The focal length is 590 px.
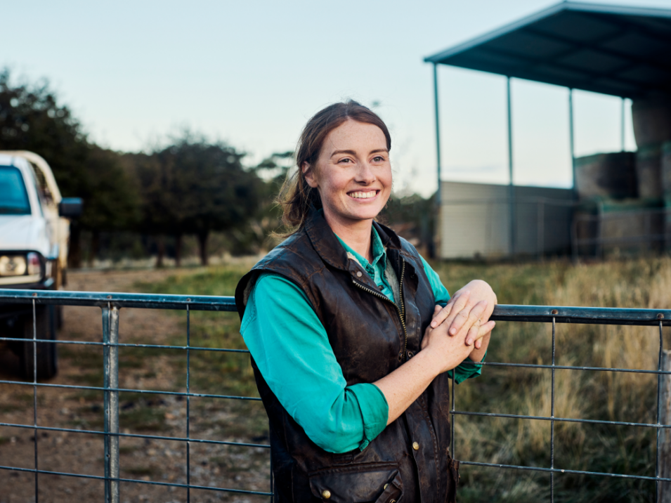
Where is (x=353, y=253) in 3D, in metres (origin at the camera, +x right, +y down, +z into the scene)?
(0.06, 0.01, 1.81)

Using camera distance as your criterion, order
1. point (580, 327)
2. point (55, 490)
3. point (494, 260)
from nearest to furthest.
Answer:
point (55, 490) → point (580, 327) → point (494, 260)

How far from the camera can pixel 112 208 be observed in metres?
24.3

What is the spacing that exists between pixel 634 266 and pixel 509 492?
8931mm

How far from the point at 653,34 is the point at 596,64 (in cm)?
271

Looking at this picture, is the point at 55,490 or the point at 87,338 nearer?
the point at 55,490

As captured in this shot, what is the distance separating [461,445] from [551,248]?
1816cm

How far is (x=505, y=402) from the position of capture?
5041 millimetres

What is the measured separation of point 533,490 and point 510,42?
47.0 feet

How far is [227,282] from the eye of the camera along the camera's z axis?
15434 millimetres

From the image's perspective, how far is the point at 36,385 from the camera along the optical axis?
93.5 inches

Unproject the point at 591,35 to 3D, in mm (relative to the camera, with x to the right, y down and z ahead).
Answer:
(6598, -5573, 15122)

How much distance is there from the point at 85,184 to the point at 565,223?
18080 mm

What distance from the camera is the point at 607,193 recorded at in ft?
60.1

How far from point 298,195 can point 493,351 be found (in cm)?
501

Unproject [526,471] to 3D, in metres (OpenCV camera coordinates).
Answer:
(1.30, 1.50, 4.01)

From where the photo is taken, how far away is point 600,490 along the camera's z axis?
355 centimetres

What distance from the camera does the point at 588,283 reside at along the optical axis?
8.38 meters

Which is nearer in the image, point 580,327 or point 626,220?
point 580,327

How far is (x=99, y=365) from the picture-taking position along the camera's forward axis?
689 cm

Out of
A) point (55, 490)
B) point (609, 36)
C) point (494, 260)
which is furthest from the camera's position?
point (494, 260)

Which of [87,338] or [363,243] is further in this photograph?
[87,338]

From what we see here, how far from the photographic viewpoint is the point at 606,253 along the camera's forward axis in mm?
16901
